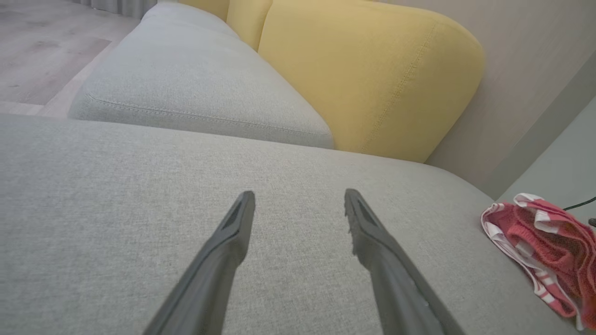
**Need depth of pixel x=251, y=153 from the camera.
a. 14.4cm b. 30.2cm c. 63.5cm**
b

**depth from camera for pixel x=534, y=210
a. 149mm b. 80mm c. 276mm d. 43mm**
c

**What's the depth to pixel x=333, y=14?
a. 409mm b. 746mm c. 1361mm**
b

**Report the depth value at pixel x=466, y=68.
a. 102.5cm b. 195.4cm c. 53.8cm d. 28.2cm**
c

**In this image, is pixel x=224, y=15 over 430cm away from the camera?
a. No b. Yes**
a

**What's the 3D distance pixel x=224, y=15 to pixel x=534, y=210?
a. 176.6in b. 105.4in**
b

